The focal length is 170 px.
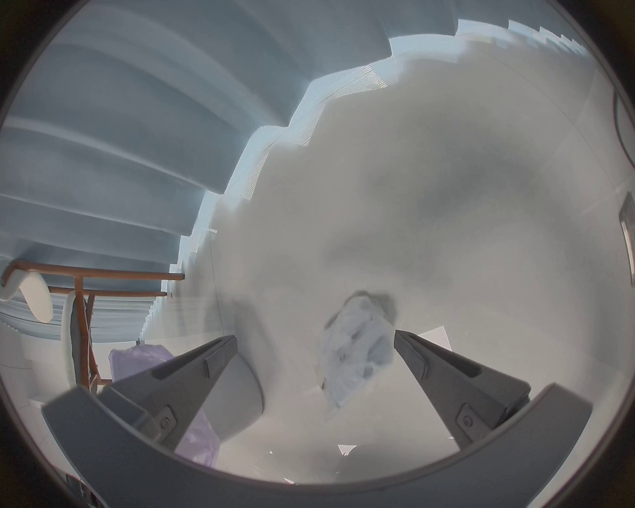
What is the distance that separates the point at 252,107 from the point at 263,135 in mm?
83

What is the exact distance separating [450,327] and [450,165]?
166 millimetres

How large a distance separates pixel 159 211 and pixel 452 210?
0.595m

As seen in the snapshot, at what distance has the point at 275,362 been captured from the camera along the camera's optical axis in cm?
25.8

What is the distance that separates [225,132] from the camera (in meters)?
0.291

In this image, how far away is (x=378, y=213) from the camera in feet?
0.609

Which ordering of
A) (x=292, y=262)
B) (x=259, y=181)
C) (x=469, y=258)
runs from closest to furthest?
(x=469, y=258), (x=292, y=262), (x=259, y=181)

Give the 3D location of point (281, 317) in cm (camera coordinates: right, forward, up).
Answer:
(-5.4, 25.6, -9.7)

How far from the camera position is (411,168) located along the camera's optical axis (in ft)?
0.554

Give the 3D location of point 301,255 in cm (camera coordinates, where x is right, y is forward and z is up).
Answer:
(-2.1, 24.2, -0.1)

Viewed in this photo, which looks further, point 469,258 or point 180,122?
point 180,122

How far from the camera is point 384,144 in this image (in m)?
0.189

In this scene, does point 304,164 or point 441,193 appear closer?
point 441,193

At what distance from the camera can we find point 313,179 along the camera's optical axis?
24.6 centimetres

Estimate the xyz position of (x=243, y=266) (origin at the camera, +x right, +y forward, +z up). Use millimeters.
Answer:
(-144, 325, -23)

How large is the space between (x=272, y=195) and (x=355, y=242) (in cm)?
18.5

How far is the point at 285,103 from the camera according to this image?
0.810 feet

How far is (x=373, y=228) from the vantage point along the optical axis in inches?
7.37

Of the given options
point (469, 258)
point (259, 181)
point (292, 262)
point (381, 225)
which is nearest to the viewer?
point (469, 258)

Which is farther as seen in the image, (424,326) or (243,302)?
(243,302)

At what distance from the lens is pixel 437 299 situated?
0.141 m

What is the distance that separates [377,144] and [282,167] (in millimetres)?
171

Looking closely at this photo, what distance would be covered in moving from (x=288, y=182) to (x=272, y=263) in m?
0.140
